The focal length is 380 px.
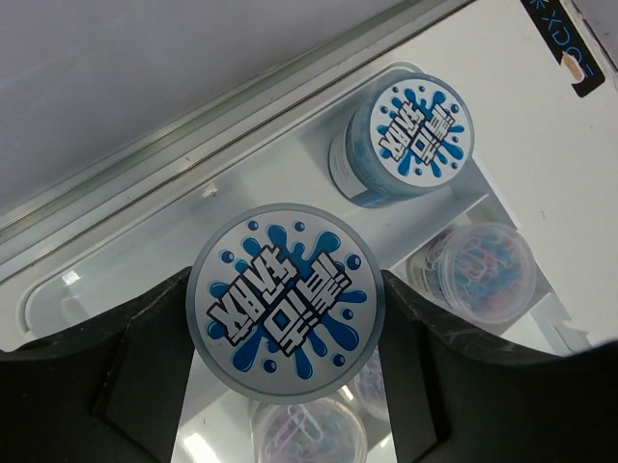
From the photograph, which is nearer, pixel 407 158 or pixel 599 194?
pixel 407 158

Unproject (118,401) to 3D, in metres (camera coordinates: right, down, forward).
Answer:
(-0.033, 0.030, 0.067)

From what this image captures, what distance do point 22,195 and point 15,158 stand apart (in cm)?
4.2

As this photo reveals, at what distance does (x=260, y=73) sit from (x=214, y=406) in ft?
0.738

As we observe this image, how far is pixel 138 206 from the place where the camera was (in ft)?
0.743

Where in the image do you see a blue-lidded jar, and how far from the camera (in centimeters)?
(286, 301), 11.1 centimeters

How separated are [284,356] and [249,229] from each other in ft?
0.127

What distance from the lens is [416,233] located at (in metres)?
0.254

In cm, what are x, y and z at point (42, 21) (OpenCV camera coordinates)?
(-9.1, -7.5, 13.2)

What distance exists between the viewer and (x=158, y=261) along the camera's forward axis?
0.232m

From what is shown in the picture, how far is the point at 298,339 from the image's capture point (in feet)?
0.360

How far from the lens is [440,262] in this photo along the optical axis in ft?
0.732

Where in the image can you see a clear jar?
(309, 436)

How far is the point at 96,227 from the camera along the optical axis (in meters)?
0.234

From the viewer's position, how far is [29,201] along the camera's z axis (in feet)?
0.776

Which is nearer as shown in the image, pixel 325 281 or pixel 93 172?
pixel 325 281

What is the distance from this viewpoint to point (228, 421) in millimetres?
236

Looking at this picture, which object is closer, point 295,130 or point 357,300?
point 357,300

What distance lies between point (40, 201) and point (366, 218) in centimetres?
21.3
